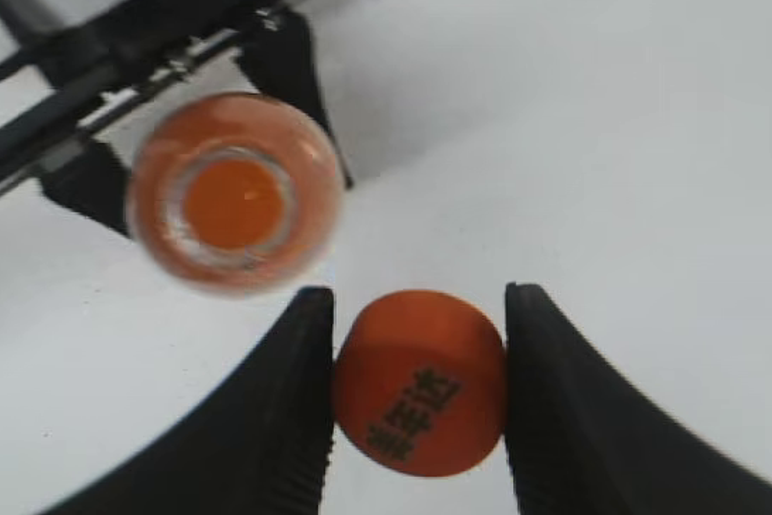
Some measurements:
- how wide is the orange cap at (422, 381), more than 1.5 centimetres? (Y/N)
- Y.
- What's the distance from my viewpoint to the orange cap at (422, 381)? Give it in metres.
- The depth is 0.105 metres.
